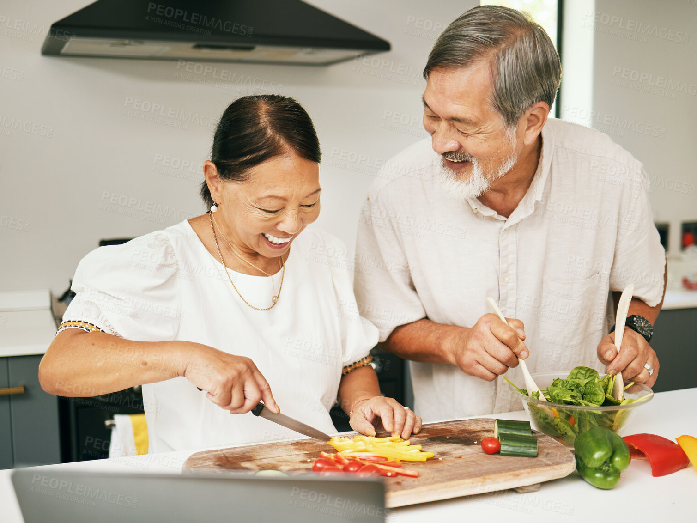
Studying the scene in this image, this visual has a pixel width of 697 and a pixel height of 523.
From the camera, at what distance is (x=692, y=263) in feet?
10.3

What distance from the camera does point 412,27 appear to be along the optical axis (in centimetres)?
287

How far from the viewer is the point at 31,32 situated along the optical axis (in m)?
2.41

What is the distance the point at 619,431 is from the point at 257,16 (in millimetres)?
1619

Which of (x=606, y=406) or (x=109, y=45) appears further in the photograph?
(x=109, y=45)

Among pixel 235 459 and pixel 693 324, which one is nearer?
pixel 235 459

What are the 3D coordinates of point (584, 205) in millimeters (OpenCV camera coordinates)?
(540, -129, 1486)

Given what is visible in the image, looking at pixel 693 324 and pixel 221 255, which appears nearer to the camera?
pixel 221 255

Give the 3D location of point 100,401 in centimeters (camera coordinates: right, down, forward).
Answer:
(-80, 45, 214)

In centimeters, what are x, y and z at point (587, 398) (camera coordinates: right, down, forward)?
(41, 24, 112)

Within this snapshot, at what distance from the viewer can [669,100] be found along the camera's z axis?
10.5 feet

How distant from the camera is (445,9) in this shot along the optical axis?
2.90 meters

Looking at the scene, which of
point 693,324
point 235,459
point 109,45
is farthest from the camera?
point 693,324

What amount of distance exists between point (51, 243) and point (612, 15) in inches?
107

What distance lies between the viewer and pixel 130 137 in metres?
2.57

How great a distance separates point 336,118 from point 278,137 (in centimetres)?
168

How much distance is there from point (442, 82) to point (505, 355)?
1.74 feet

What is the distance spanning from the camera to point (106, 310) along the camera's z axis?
1.14m

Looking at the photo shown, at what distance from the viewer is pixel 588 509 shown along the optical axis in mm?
938

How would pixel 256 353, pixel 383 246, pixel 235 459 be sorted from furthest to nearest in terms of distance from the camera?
pixel 383 246 → pixel 256 353 → pixel 235 459

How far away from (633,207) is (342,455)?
2.99 feet

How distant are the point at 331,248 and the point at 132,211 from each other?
145 cm

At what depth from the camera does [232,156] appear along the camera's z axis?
1.20 meters
